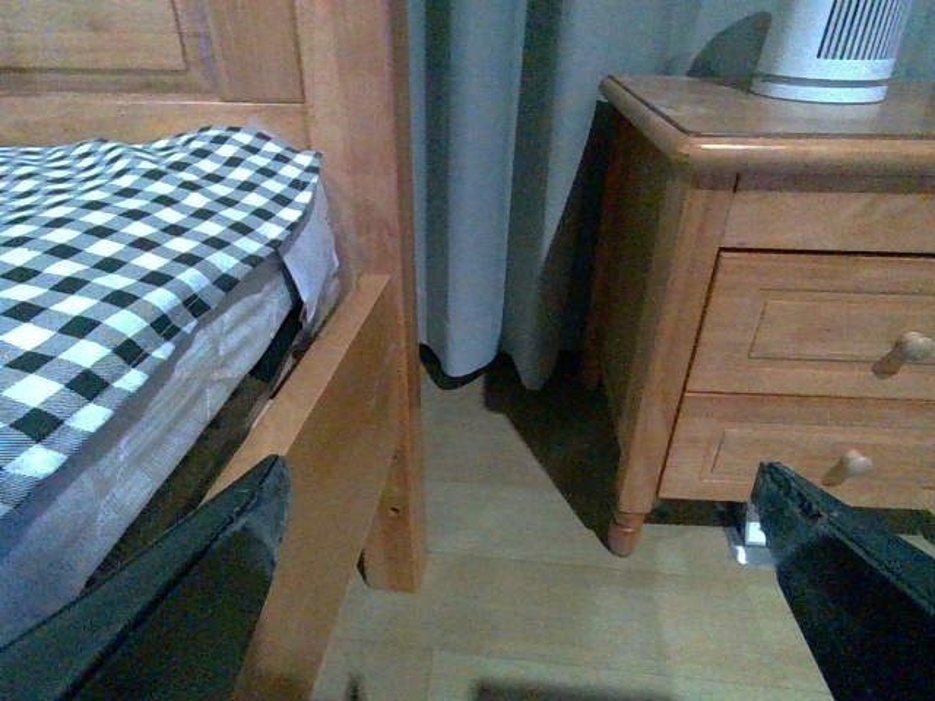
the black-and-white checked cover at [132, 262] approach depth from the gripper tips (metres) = 0.145
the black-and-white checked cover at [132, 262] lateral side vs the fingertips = left
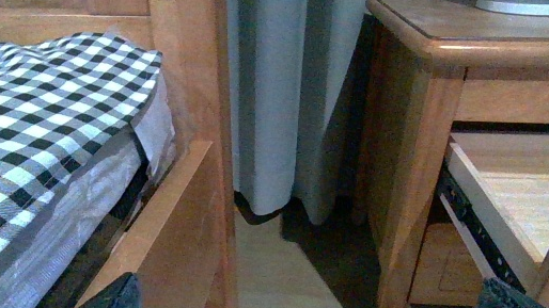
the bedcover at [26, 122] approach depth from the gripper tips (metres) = 0.157
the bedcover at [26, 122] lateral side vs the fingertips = left
